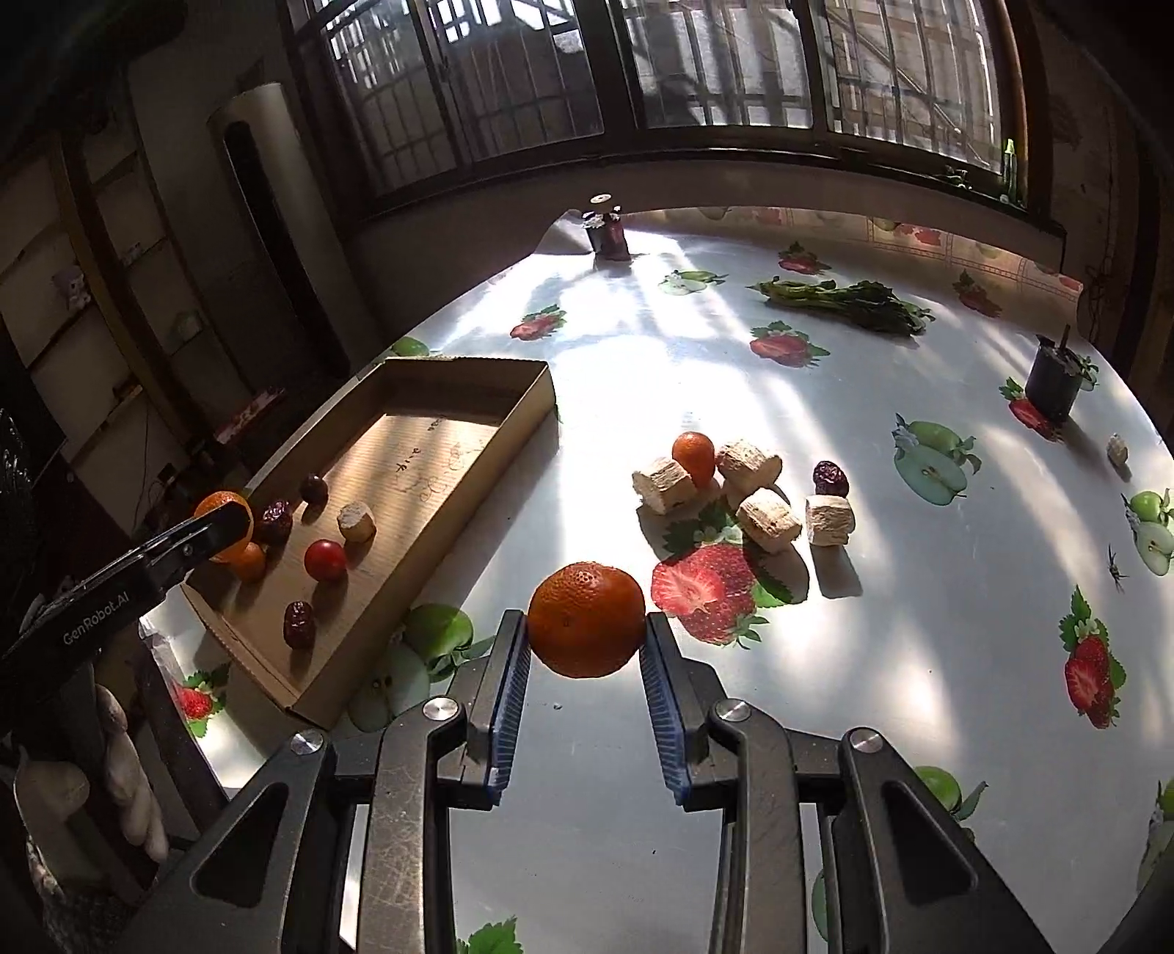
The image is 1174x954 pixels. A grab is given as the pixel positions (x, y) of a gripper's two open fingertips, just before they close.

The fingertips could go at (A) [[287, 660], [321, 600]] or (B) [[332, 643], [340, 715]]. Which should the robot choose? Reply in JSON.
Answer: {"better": "A", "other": "misses"}

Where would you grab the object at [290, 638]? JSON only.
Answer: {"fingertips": [[285, 657], [330, 605]]}

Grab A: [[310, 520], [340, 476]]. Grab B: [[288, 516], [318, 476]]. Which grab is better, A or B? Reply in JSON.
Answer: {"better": "A", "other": "misses"}

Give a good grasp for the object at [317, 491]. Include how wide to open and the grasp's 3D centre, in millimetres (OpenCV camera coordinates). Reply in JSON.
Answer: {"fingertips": [[302, 520], [330, 476]], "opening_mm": 50, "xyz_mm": [-226, -9, 341]}

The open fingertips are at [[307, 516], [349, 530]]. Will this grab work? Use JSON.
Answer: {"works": false, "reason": "misses"}

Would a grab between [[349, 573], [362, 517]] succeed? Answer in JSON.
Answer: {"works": false, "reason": "finger_hits_object"}

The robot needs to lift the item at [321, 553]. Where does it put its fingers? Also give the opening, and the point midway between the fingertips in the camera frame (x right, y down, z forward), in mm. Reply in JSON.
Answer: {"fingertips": [[302, 578], [370, 562]], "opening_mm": 63, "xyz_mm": [-170, 44, 277]}

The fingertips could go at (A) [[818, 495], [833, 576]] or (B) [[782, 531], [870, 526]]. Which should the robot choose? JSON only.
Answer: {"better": "A", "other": "blocked"}

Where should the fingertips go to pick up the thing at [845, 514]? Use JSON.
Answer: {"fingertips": [[818, 489], [839, 583]]}

